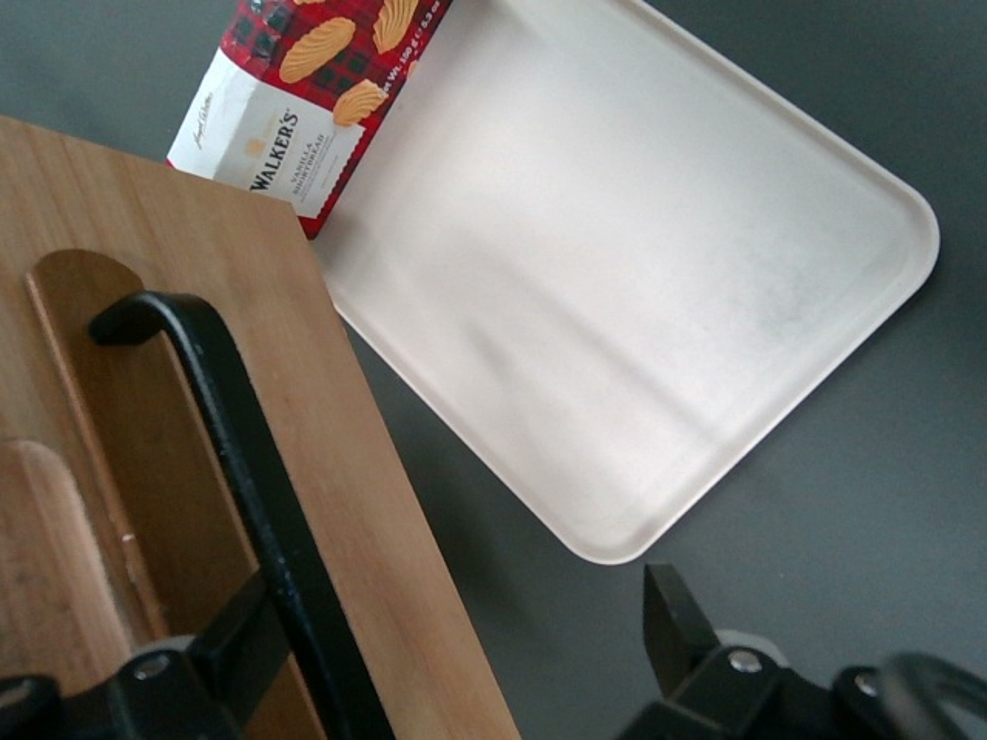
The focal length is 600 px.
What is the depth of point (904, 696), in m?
0.09
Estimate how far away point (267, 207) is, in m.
0.23
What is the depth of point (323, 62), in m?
0.34
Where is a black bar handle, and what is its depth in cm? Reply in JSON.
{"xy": [303, 594], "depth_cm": 12.3}
